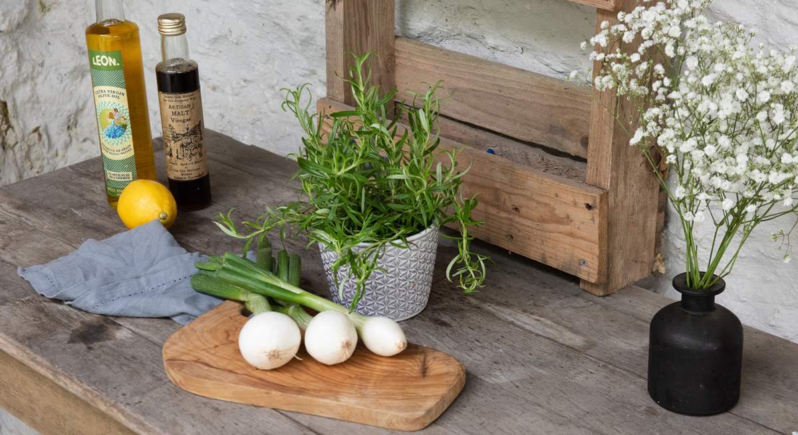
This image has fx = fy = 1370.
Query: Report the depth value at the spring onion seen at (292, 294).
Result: Looks like 157.1 centimeters.
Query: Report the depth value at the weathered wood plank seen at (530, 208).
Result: Looks like 167.1 centimeters.
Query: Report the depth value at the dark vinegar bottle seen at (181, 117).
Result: Looks like 181.6 centimeters.
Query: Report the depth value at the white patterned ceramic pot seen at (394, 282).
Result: Looks like 156.6 centimeters.
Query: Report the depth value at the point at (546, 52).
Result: Looks like 180.7 centimeters.
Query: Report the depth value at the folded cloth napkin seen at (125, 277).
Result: Looks like 168.3 centimeters.
